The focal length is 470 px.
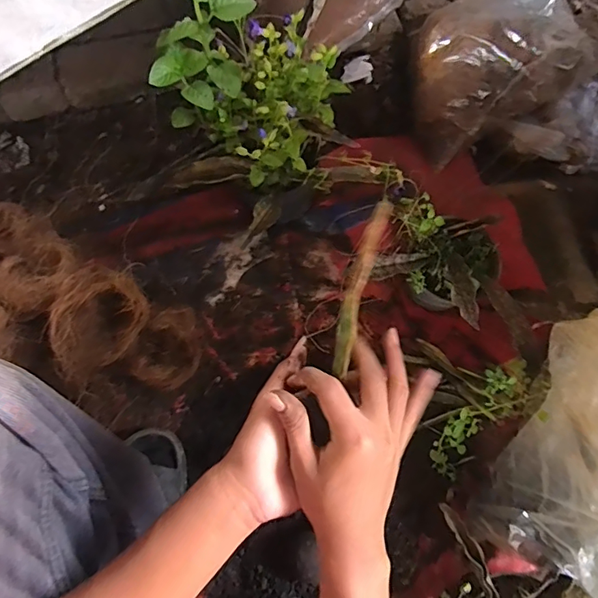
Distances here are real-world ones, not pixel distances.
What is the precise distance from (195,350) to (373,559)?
43.5 centimetres

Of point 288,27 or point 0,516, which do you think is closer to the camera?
point 0,516

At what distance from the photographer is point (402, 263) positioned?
2.140 ft

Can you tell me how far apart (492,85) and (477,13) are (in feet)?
0.373

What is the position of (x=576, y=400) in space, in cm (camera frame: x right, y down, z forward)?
(29.5, 10.9, 50.5)

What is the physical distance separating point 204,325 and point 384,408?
0.449 metres

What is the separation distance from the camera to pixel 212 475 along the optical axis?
0.340 meters

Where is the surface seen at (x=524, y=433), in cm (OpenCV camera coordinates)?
(28.9, 17.2, 60.7)

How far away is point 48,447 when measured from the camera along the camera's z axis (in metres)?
0.352

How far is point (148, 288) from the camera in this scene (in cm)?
75.6

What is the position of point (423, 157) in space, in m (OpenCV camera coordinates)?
(0.219, -0.249, 0.835)

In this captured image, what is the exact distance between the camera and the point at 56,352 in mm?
565

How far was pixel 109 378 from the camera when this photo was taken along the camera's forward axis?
693mm

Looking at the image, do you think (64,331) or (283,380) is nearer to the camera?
(283,380)

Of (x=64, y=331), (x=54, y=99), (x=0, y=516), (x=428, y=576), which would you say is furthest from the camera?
(x=54, y=99)

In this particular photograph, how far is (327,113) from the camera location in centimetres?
64.2

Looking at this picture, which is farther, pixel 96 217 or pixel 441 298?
pixel 96 217

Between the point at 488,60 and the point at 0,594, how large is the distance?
891mm

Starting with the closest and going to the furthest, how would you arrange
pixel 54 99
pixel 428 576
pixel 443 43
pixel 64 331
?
pixel 64 331 < pixel 428 576 < pixel 443 43 < pixel 54 99

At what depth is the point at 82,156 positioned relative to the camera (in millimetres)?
854

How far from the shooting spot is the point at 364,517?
0.323 metres

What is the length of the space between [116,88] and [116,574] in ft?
2.595

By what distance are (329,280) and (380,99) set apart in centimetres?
40.5
